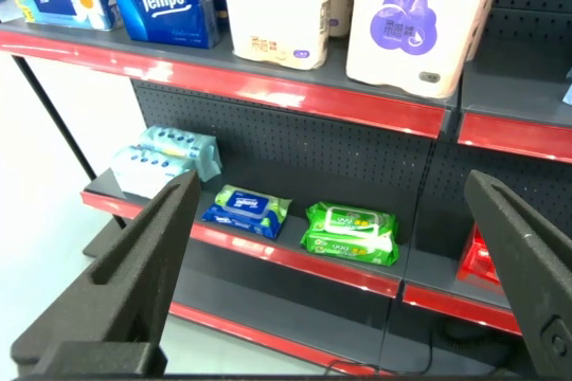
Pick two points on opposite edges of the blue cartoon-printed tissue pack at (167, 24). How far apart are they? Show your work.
Physical span ~ 15.2 cm
Opposite edges: (125, 24), (216, 24)
Span in the image = 216 - 125 = 91 px
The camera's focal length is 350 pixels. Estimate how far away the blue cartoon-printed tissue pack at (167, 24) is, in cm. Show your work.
Distance = focal length * physical span / span in the image = 350 * 15.2 / 91 = 58.5 cm
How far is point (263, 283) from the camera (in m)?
1.032
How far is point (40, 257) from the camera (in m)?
1.173
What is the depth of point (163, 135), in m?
0.862
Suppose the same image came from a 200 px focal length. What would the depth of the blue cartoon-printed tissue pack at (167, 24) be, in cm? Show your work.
Distance = focal length * physical span / span in the image = 200 * 15.2 / 91 = 33.4 cm
